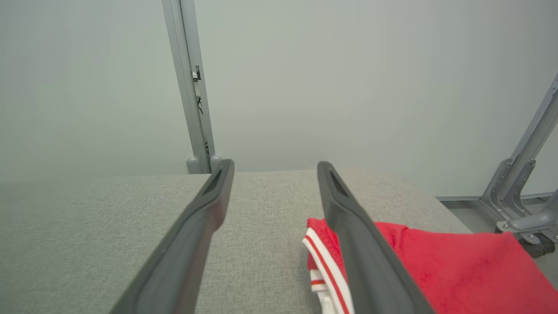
**Question:** Okay, how far behind the surface at column 379, row 68 does the metal frame leg near column 515, row 189 sit in cm? Round it. Spell it out.
**Answer:** ten centimetres

**Question:** Please report the distance between the lens and the surface at column 400, row 183. Measure in cm. Round it. Spell it out.
**Answer:** thirty-six centimetres

**Question:** Say the depth of the surface at column 314, row 29. Measure in cm. Round it. Spell it out.
**Answer:** fifty-one centimetres

**Question:** If I'm looking through this camera, how far away is the surface at column 322, row 143 in cm? Round it. Spell it out.
**Answer:** sixty-five centimetres

**Question:** Which would the camera see as farther away: the surface at column 132, row 46 or the surface at column 138, row 254?
**Answer:** the surface at column 132, row 46

**Question:** distance camera the surface at column 510, row 50
Measure in cm. Round it. Spell it out.
**Answer:** fifty-two centimetres

